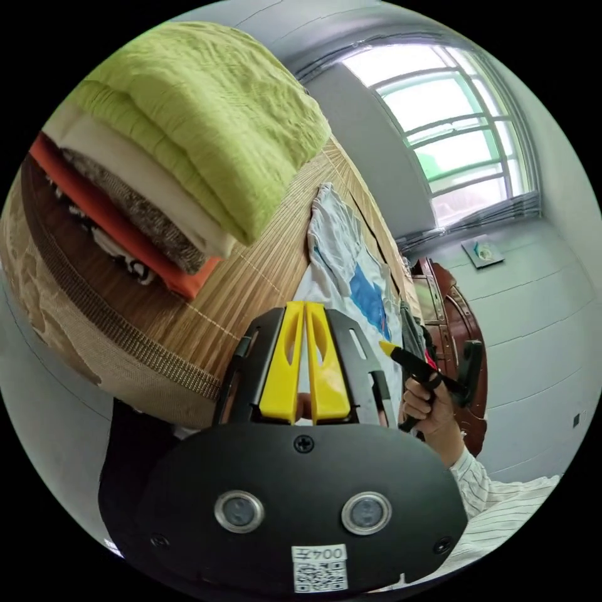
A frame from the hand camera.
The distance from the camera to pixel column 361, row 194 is 1.275m.
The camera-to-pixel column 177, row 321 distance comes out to 0.148m.
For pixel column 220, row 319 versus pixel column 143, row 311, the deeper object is pixel column 220, row 319.
